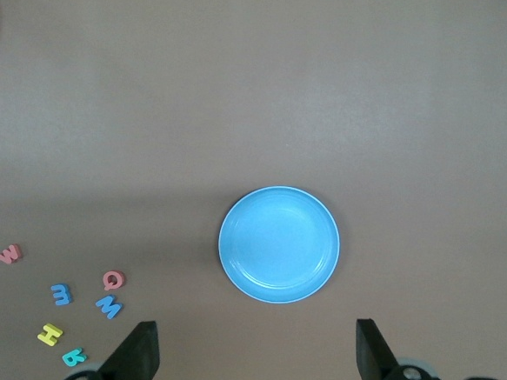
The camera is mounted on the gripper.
How far apart sideways are the gripper tips and the blue plate near (279,240), and in what direction? Give it in centimeters.
Right by 1.3 cm
find the forward offset of the blue plate near (279,240) from the fingertips along the tool axis
Give it in centimeters.
40.2 cm
